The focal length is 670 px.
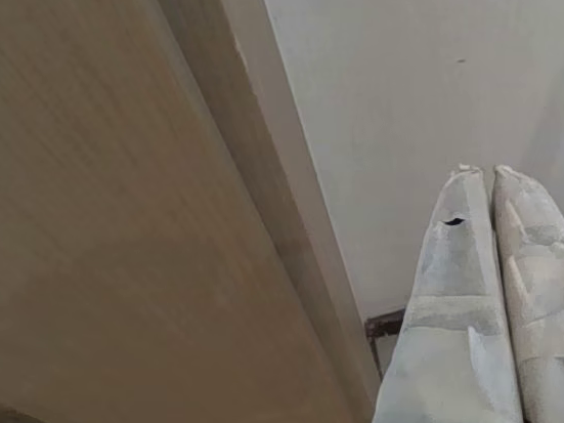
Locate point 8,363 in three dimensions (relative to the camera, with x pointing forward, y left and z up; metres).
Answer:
(0.362, 0.129, -0.074)

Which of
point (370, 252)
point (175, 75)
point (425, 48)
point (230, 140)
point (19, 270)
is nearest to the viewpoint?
point (175, 75)

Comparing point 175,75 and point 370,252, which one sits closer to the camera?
point 175,75

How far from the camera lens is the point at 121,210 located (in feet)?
0.866

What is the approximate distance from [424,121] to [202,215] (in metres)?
0.247

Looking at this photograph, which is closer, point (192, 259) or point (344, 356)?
point (192, 259)

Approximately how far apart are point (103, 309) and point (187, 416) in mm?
178

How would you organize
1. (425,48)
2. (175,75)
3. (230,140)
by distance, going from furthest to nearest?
(425,48) → (230,140) → (175,75)

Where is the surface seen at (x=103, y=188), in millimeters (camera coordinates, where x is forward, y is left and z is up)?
(252, 60, 8)

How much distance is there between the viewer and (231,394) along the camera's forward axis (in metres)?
0.454

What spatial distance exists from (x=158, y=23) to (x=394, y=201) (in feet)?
1.262

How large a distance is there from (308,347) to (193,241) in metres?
0.147

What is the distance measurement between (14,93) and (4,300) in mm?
126

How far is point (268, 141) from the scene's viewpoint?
0.824 feet

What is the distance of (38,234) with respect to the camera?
0.882 ft

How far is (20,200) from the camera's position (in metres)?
0.251

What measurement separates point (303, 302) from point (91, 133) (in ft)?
0.539

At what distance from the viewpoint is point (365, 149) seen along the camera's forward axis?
49.3 cm

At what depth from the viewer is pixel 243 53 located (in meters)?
0.223

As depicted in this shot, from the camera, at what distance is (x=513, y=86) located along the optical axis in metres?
0.443

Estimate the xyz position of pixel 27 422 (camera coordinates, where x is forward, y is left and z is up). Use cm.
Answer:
(46.2, 15.5, -13.3)

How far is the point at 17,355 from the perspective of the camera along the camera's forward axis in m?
0.356

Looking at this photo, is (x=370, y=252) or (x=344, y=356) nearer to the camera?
(x=344, y=356)
